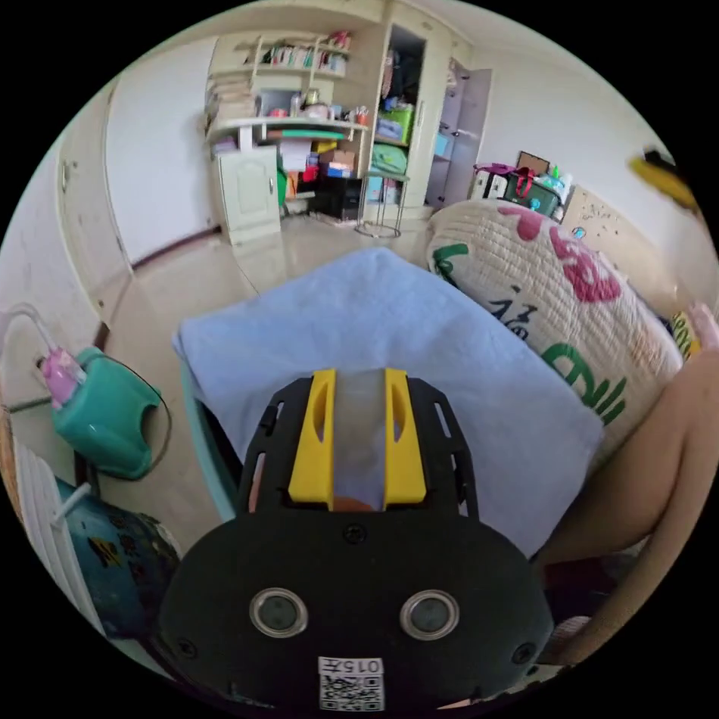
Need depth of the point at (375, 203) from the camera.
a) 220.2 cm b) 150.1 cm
a) 220.2 cm
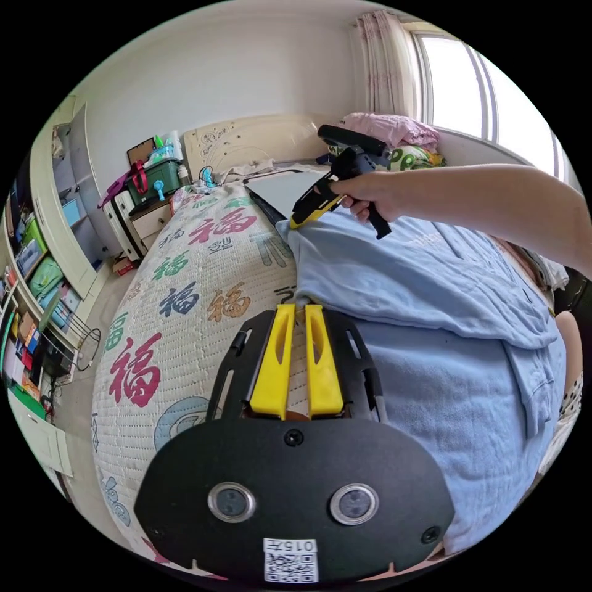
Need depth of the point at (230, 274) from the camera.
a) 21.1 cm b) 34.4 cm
b) 34.4 cm
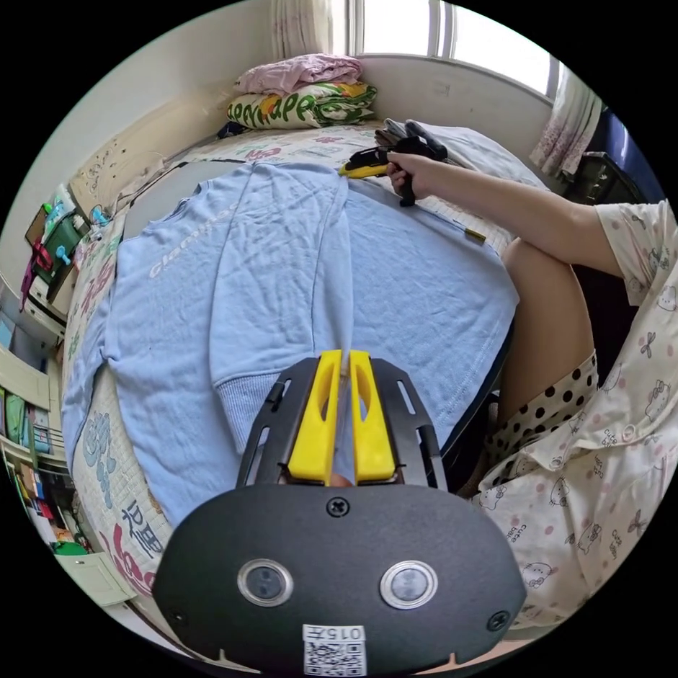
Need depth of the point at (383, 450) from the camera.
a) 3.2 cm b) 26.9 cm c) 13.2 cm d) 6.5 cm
d) 6.5 cm
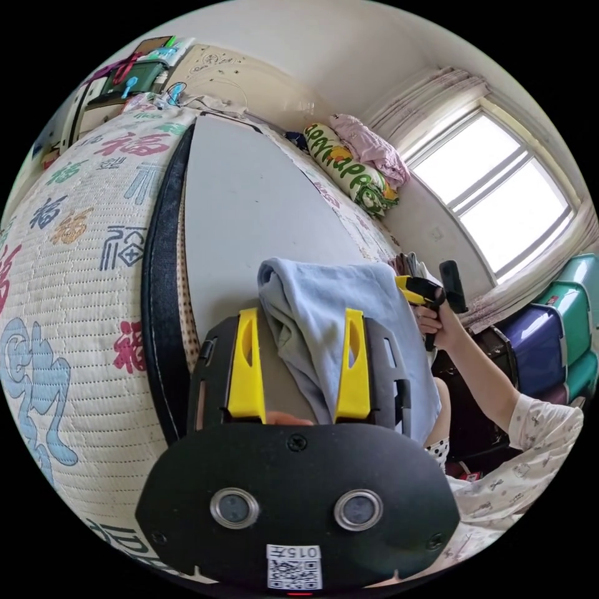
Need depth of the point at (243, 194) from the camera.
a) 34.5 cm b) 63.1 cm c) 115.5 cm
a) 34.5 cm
